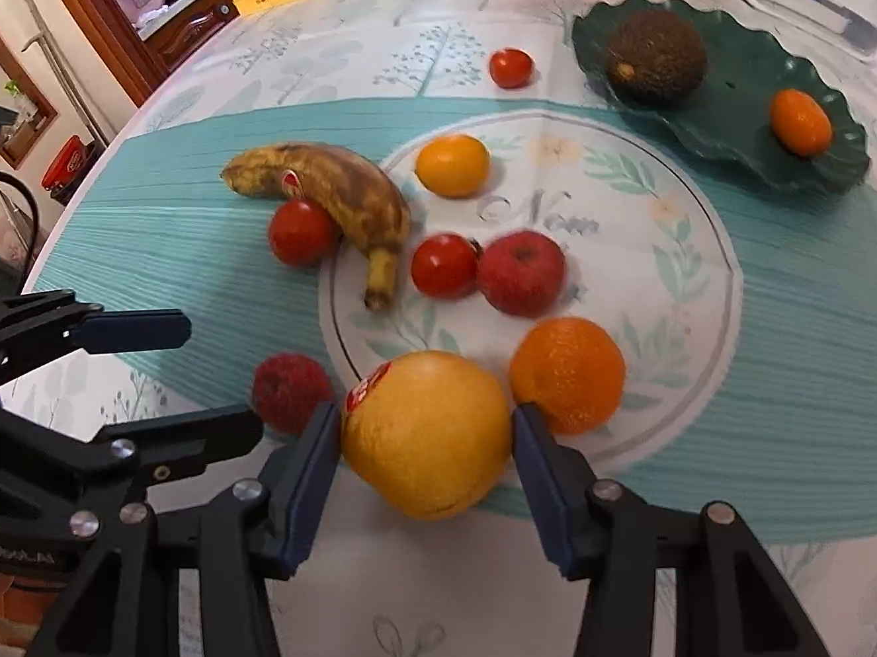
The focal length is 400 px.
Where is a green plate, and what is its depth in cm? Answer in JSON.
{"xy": [723, 121], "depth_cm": 18.3}
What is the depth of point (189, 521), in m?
0.07
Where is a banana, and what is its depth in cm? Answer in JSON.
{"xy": [345, 184], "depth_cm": 17.8}
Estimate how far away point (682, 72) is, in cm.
16.3
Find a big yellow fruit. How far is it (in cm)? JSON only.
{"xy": [426, 434], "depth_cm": 10.2}
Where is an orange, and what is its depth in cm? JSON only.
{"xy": [569, 369], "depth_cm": 11.8}
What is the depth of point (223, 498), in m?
0.07
